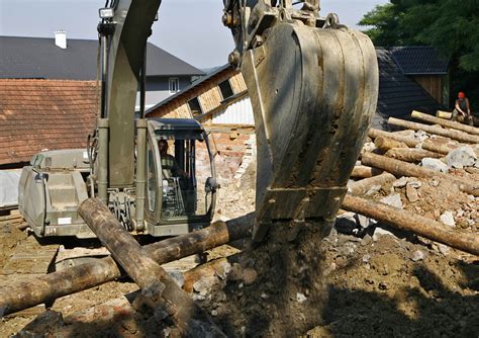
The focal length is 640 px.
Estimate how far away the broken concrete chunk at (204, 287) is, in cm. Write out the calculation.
Edges: (195, 292), (216, 277)
True size ≈ 27.5 cm
Apparent size = √((216 − 195)² + (292 − 277)²) = 26 px
Depth = focal length × true size ÷ apparent size = 640 × 27.5 ÷ 26 = 676.9 cm
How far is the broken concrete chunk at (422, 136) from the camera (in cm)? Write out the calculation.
Edges: (416, 131), (426, 139)
True size ≈ 31.0 cm
Apparent size = √((426 − 416)² + (139 − 131)²) = 13 px
Depth = focal length × true size ÷ apparent size = 640 × 31.0 ÷ 13 = 1526.2 cm
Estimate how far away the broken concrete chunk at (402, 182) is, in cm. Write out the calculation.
Edges: (392, 186), (410, 178)
True size ≈ 31.0 cm
Apparent size = √((410 − 392)² + (186 − 178)²) = 20 px
Depth = focal length × true size ÷ apparent size = 640 × 31.0 ÷ 20 = 992.0 cm
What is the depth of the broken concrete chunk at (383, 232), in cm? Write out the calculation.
Edges: (372, 239), (396, 236)
True size ≈ 32.1 cm
Apparent size = √((396 − 372)² + (239 − 236)²) = 24 px
Depth = focal length × true size ÷ apparent size = 640 × 32.1 ÷ 24 = 856.0 cm
